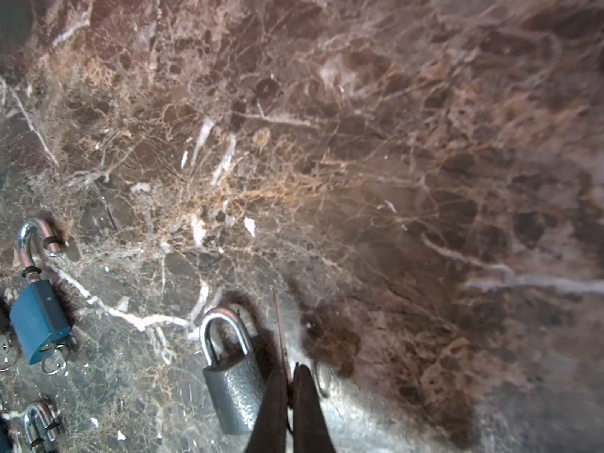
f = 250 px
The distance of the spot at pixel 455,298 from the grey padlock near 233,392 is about 0.092 m.
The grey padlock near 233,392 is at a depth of 0.104 m.
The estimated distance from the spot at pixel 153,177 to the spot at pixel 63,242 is 0.100 m.
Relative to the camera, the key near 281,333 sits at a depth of 0.110 m.
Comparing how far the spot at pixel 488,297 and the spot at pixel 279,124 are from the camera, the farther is the spot at pixel 279,124.
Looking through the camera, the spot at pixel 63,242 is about 0.169 m away.
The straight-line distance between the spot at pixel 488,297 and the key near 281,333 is 0.077 m.
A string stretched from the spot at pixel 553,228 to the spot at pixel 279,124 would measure 0.096 m.
